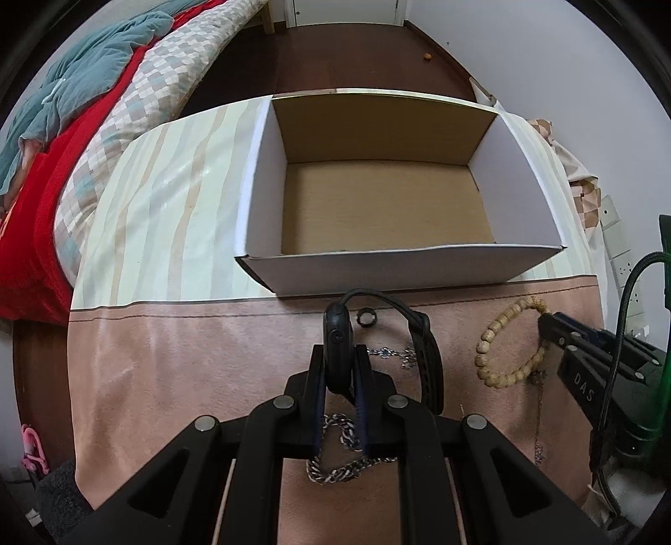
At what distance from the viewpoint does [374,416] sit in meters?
0.073

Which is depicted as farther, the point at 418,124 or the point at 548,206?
the point at 418,124

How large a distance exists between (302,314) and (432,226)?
114 mm

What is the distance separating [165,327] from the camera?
0.160m

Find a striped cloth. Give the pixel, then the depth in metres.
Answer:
(167,188), 0.194 metres

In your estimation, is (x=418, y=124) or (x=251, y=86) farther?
(x=251, y=86)

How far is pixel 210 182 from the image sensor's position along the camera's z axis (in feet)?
0.638

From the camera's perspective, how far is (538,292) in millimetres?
169

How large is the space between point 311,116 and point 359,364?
164mm

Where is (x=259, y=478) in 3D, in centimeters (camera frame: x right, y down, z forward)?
(-1.7, 4.3, 4.3)

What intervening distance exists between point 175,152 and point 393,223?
237 millimetres

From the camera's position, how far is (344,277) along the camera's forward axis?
13.5 cm

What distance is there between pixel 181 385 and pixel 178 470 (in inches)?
5.05

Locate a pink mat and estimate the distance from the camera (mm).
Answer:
(188, 356), 156 mm

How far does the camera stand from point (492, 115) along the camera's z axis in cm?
13.9

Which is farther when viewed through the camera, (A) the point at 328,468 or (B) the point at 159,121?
(B) the point at 159,121

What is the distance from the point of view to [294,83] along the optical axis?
88.3cm

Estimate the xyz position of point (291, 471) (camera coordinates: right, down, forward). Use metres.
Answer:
(-0.030, 0.123, 0.135)

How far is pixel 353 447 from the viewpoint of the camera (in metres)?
0.139
